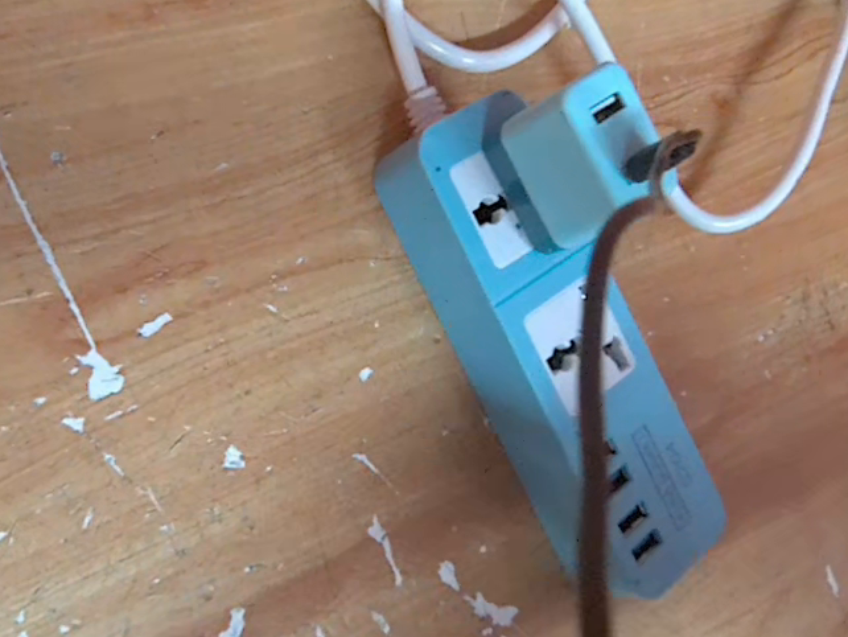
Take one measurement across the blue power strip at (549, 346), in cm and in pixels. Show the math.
Physical size ≈ 15.6 cm
Endpoints: (439, 124), (669, 585)
Size in pixels = √((669 - 439)² + (585 - 124)²) = 515 px
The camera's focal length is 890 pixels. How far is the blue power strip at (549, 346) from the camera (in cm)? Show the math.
Depth = focal length × physical size / size in pixels = 890 × 15.6 / 515 = 27.0 cm
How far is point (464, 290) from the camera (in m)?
0.282
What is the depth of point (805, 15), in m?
0.416
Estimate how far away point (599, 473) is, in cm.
28.0
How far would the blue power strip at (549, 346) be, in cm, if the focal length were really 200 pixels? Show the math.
Depth = focal length × physical size / size in pixels = 200 × 15.6 / 515 = 6.1 cm
